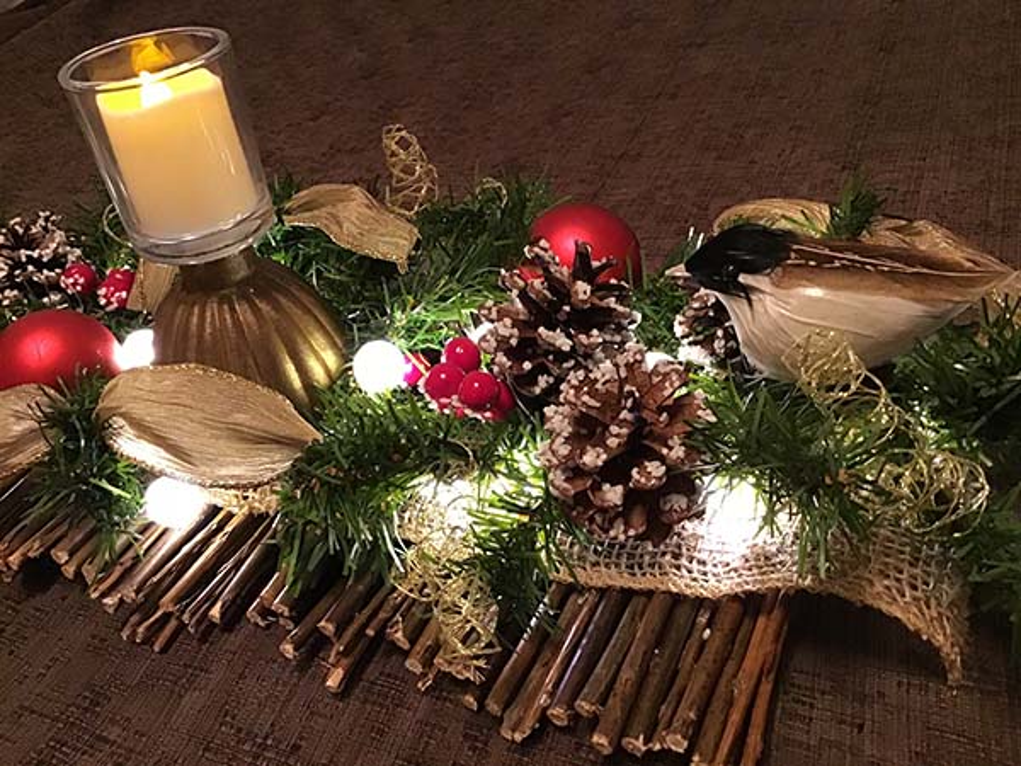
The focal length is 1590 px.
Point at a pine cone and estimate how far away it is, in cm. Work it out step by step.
Location: (625, 446)
Edges: (625, 349), (625, 537)
Size in pixels = 537 - 349 = 188 px
True size ≈ 6.0 cm
Distance from the camera = focal length · true size / size in pixels = 1590 · 6.0 / 188 = 50.7 cm
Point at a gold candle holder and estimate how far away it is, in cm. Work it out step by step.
Location: (199, 208)
Edges: (125, 38), (302, 405)
Size in pixels = √((302 - 125)² + (405 - 38)²) = 407 px
True size ≈ 14.5 cm
Distance from the camera = focal length · true size / size in pixels = 1590 · 14.5 / 407 = 56.6 cm
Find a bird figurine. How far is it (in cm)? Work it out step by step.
Location: (838, 291)
Edges: (671, 274), (1004, 288)
Size in pixels = √((1004 - 671)² + (288 - 274)²) = 333 px
True size ≈ 10.8 cm
Distance from the camera = focal length · true size / size in pixels = 1590 · 10.8 / 333 = 51.6 cm
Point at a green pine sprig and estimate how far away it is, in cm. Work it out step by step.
Location: (84, 467)
Edges: (62, 394), (111, 554)
Size in pixels = √((111 - 62)² + (554 - 394)²) = 167 px
True size ≈ 6.1 cm
Distance from the camera = focal length · true size / size in pixels = 1590 · 6.1 / 167 = 58.1 cm
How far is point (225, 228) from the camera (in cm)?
56.4
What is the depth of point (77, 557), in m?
0.593
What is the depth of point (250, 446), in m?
0.554
